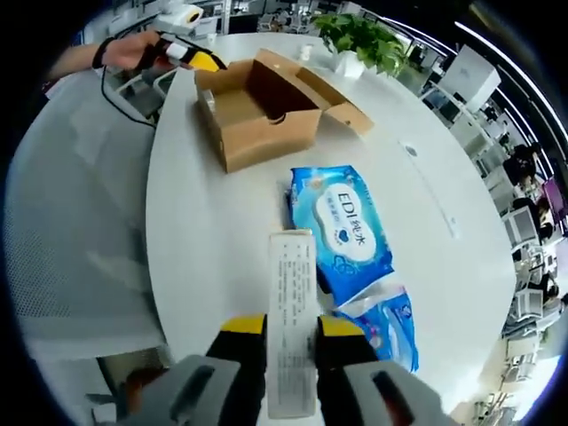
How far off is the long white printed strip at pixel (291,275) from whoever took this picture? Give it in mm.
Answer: 100mm from the camera.
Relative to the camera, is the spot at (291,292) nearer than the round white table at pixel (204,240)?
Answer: yes
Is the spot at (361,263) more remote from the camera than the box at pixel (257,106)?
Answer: no
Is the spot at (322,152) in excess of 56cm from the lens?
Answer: no
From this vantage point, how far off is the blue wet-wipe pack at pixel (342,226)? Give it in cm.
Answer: The depth is 22.5cm.
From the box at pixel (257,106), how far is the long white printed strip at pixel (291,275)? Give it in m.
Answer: 0.394m or so.
